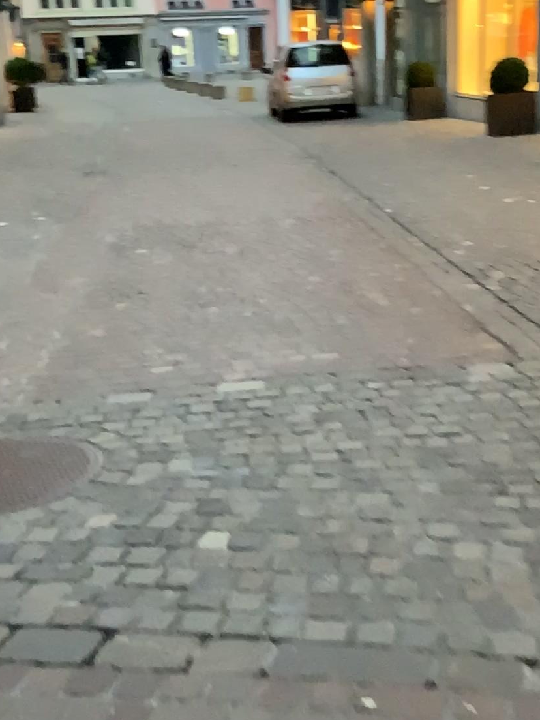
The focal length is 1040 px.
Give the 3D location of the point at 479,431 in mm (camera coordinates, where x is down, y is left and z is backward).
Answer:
(244, -714, -3516)

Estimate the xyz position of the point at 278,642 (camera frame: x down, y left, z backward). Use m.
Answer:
(0.64, -0.02, -2.33)

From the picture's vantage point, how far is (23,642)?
2.42 metres

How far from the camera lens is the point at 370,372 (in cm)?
422

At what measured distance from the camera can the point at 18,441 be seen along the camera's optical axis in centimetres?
377

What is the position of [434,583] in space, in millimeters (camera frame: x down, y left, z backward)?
(555, -409, -2539)

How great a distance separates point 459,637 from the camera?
2.30 m

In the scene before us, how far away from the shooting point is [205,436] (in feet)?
12.0

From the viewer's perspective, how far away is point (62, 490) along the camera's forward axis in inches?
130

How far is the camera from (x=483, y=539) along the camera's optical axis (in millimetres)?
2748

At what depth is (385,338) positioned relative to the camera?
461 cm

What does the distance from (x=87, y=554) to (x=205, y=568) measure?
0.35m

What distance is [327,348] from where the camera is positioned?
178 inches
